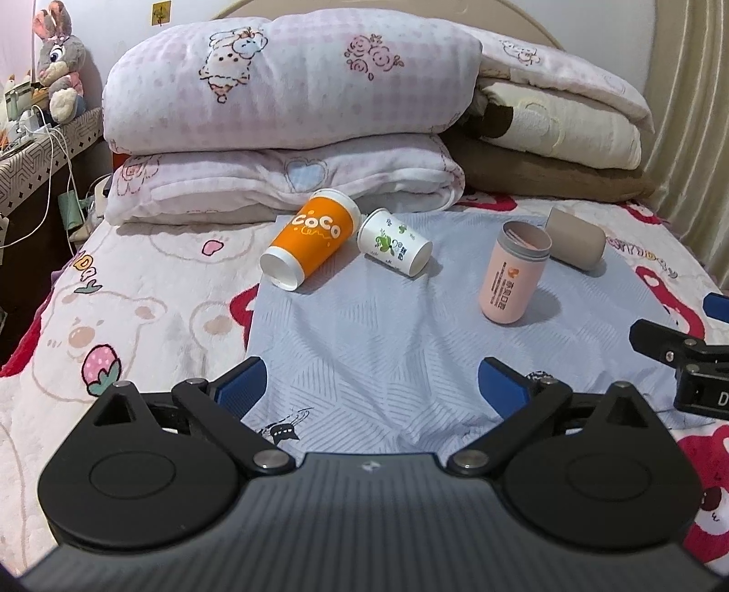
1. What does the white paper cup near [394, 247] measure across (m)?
About 0.056 metres.
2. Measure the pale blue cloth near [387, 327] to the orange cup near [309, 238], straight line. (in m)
Around 0.140 metres, point to point.
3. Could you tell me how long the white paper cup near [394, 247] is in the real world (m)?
around 0.096 metres
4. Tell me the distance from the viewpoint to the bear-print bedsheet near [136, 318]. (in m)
Approximately 0.359 metres.
